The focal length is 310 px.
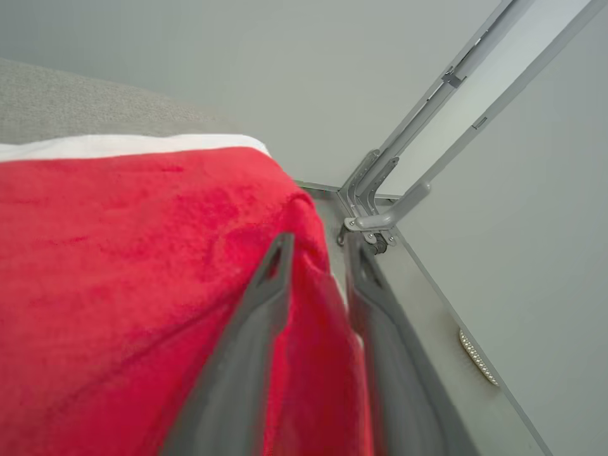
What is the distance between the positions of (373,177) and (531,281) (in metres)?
0.424

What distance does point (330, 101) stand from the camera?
63.2 centimetres

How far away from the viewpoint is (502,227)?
559 mm

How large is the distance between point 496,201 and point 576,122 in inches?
7.01

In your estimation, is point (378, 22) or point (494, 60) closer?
point (378, 22)

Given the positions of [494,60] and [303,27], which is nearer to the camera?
[303,27]

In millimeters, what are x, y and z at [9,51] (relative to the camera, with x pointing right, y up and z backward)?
(-384, 230, -397)

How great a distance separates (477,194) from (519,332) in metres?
0.269

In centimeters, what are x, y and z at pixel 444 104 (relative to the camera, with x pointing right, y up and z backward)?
(32.4, 28.5, -68.6)

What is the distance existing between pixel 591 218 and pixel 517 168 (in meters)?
0.144

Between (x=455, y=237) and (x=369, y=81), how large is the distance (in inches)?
14.55

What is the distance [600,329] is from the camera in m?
0.443

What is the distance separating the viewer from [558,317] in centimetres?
48.7

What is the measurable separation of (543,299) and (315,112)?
553 mm

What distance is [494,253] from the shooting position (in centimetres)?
56.9

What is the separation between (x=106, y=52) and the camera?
43.9 centimetres

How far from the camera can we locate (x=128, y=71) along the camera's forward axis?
465 mm

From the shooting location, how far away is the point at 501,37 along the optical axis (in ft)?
1.920

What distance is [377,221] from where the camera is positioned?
711mm

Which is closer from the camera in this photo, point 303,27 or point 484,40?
point 303,27

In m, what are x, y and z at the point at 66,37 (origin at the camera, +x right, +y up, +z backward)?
(-0.317, 0.254, -0.410)
